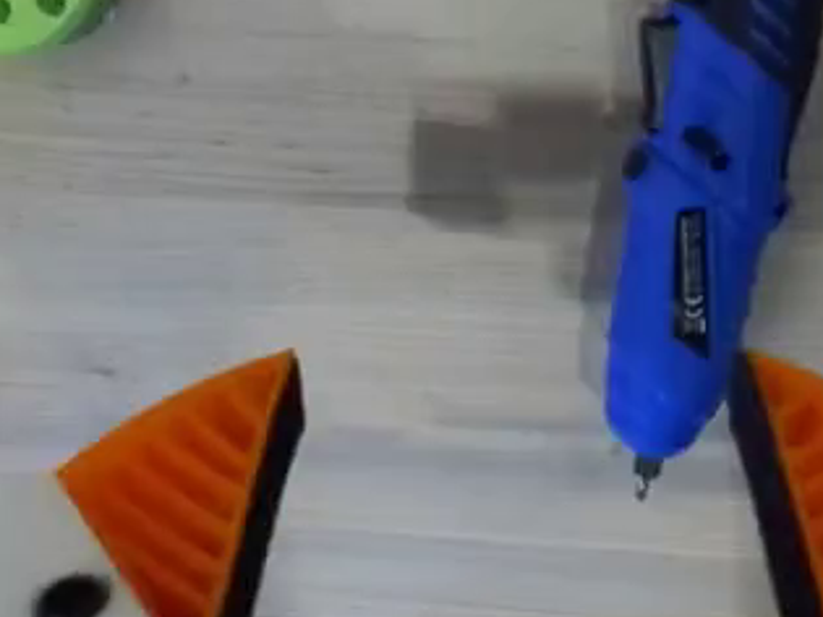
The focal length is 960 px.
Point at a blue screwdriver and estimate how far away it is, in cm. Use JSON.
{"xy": [732, 40], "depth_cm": 27.9}
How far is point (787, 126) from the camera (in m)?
0.29
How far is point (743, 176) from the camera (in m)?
0.29
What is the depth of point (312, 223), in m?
0.35
